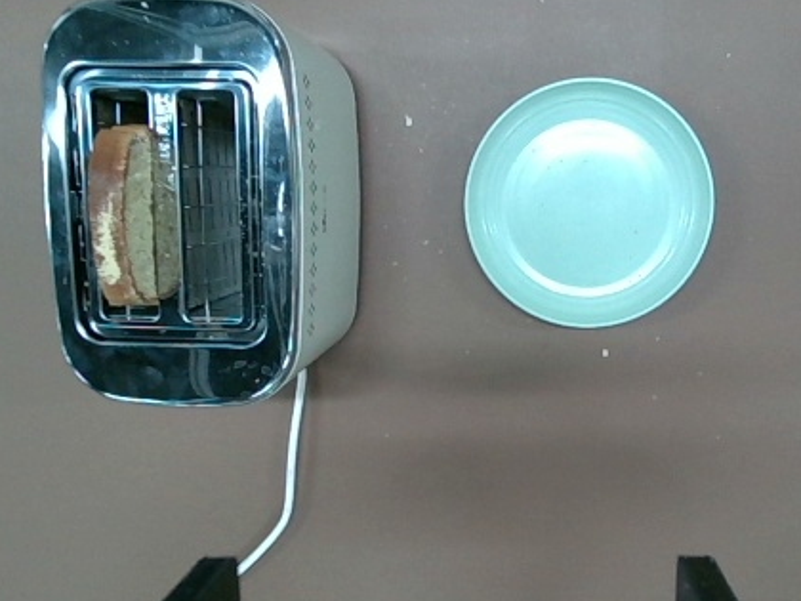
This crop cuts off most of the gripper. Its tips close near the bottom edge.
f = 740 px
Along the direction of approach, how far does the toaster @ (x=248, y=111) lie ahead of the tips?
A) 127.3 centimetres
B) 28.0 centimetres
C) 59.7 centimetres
B
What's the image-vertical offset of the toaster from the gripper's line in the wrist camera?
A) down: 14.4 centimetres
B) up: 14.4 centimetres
B
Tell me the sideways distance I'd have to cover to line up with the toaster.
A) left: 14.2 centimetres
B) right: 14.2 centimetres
A
